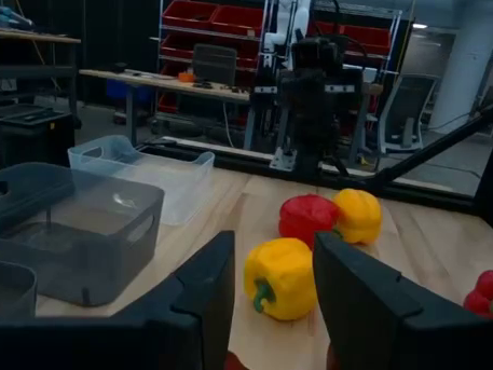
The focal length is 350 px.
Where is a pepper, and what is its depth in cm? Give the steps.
Position in the image: (279, 277)
Edges: (274, 240), (283, 319)
Span in pixels = √((283 − 274)² + (319 − 240)²) = 80 px
Physical span ≈ 7.9 cm
Depth = focal length × physical span / span in pixels = 350 × 7.9 / 80 = 34.6 cm
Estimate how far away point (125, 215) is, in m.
0.442
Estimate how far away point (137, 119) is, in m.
3.606
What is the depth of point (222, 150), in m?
0.864
